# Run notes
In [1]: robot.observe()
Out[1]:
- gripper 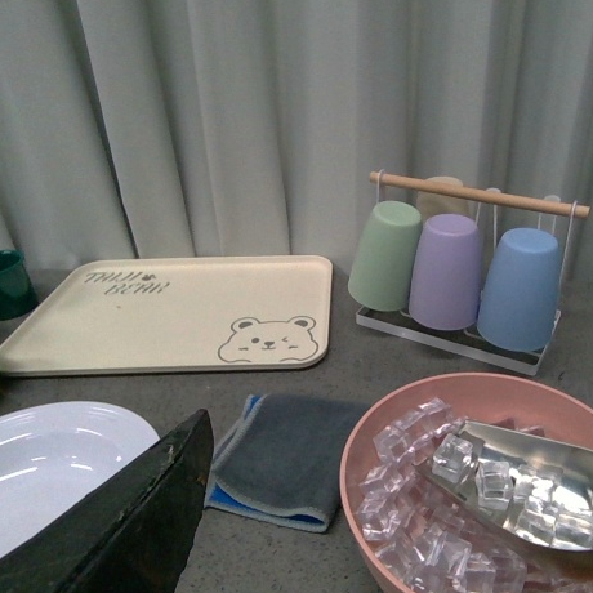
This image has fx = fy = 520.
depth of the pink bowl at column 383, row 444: 38.0 centimetres.
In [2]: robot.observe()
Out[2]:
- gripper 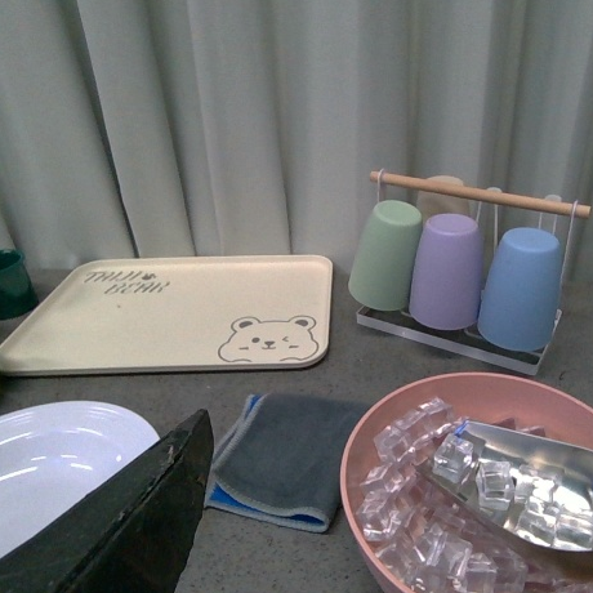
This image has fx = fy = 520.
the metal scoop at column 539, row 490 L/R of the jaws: Right.
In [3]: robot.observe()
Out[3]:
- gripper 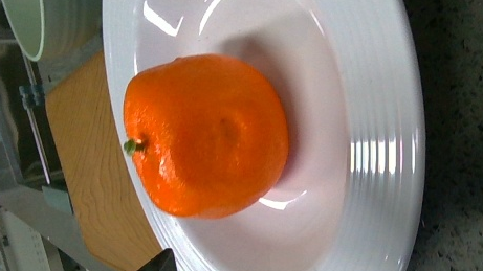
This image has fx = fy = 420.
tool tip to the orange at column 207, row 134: 8.0 centimetres.
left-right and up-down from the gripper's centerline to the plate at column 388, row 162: 1.5 centimetres right / 1.2 centimetres up.
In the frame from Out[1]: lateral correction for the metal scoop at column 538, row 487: Right.
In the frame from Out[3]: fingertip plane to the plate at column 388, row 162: 2.6 centimetres.
